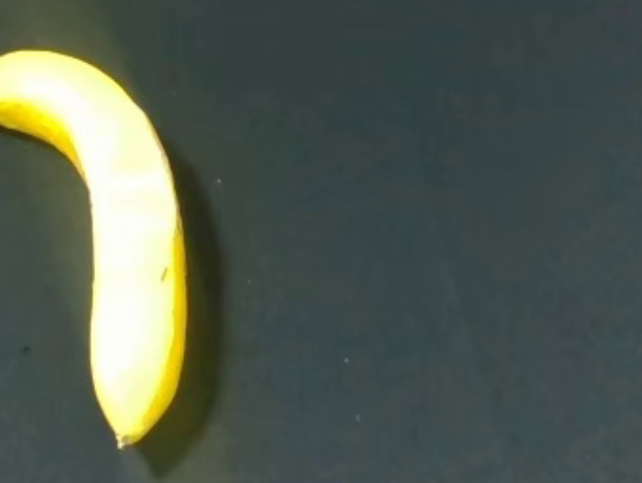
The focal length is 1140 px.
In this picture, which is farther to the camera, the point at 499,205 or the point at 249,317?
the point at 499,205

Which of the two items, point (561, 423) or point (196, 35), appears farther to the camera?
point (196, 35)

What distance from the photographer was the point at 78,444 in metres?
0.391

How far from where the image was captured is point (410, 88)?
509 millimetres

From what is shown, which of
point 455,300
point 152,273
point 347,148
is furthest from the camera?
point 347,148

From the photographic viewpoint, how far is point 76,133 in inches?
17.34

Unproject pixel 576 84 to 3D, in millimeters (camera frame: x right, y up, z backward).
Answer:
(112, 69, -514)

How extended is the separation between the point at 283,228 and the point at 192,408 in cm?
8.8

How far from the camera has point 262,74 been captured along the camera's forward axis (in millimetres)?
509

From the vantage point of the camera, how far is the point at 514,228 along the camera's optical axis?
462 mm

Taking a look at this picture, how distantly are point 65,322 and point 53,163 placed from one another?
0.264 feet

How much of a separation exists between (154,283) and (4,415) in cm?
7.0

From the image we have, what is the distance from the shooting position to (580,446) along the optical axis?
0.404m

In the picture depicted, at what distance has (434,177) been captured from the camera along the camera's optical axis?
0.476 metres

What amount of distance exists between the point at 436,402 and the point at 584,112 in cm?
16.3

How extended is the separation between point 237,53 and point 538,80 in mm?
134

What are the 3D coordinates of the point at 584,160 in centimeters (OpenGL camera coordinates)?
(10.8, 3.4, -48.6)

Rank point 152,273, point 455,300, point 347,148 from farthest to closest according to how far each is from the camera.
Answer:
point 347,148 → point 455,300 → point 152,273

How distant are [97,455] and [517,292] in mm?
168

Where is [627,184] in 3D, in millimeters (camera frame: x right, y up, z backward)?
(124, 23, -479)

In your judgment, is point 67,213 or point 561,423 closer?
point 561,423

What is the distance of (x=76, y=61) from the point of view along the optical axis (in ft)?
1.543

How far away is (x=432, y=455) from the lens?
1.304 ft
